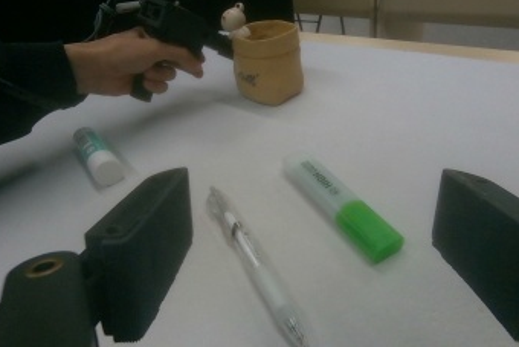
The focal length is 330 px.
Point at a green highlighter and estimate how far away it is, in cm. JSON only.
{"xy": [341, 207], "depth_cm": 22.3}
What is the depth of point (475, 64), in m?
0.396
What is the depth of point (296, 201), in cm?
25.4
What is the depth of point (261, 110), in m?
0.379
